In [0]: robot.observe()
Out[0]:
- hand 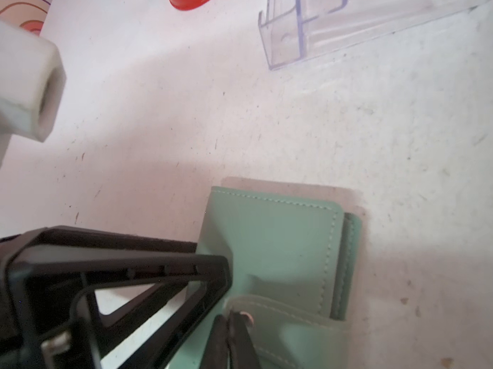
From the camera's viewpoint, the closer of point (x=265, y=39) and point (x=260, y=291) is point (x=260, y=291).
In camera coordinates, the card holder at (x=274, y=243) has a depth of 11 cm.
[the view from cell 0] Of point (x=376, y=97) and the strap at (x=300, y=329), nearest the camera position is the strap at (x=300, y=329).
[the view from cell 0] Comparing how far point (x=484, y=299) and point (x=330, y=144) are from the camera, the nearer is point (x=484, y=299).
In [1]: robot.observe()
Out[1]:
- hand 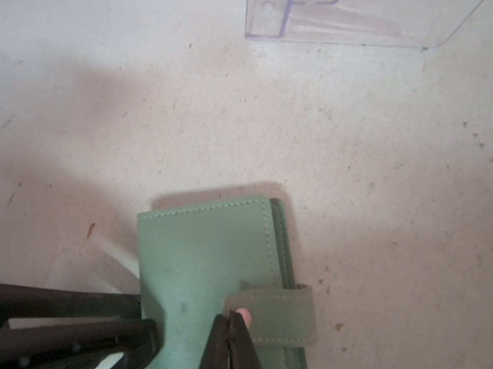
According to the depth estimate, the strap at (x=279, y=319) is 10 cm from the camera.
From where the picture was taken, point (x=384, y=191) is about 12 cm away.
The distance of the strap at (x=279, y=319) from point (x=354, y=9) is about 16 cm.
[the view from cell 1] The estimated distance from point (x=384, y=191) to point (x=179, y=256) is 10 cm.
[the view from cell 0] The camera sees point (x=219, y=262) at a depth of 11 cm.
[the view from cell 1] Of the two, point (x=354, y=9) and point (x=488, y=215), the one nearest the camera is point (x=488, y=215).
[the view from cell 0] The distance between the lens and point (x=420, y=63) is 12 cm.
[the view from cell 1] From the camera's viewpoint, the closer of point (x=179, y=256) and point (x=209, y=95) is point (x=179, y=256).
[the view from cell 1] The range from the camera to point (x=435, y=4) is 14 cm.
